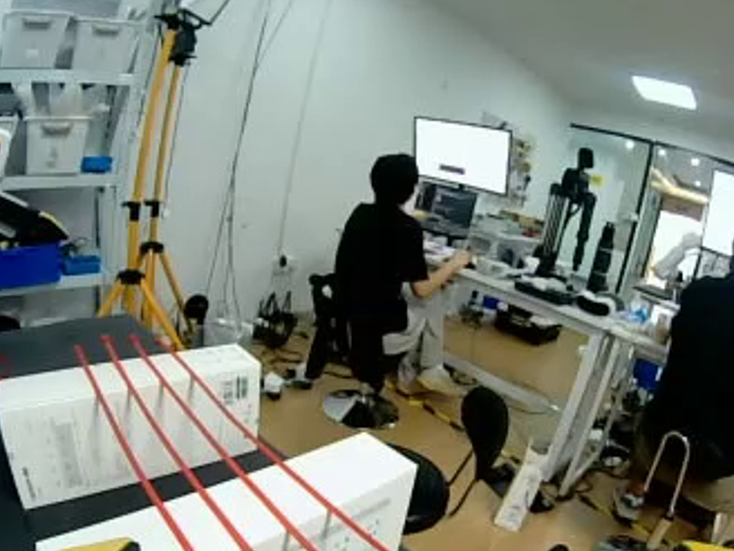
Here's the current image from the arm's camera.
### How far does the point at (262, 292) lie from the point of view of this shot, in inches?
122.7 in.

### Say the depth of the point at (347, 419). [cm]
209.5 cm.

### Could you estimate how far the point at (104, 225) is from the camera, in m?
2.156 m.

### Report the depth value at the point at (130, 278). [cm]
179.5 cm.

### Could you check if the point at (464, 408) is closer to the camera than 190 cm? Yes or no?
Yes.

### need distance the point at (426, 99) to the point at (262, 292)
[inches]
81.0 in.

